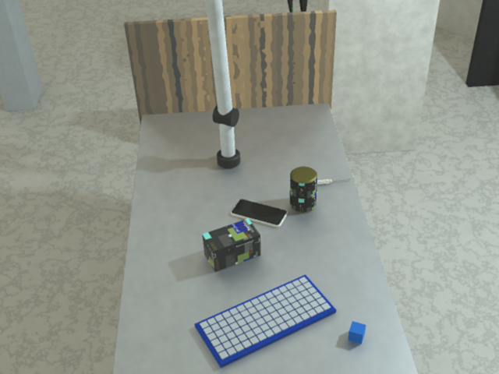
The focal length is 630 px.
- In this image, which is closer: the cube seen at (356, 332) or the can seen at (303, 189)?
- The cube.
- What depth would a depth sensor at the camera report for the box seen at (231, 245)?
- 5.1 feet.
- In this image, is the keyboard seen at (263, 319) over 3 feet away from the camera?
- Yep.
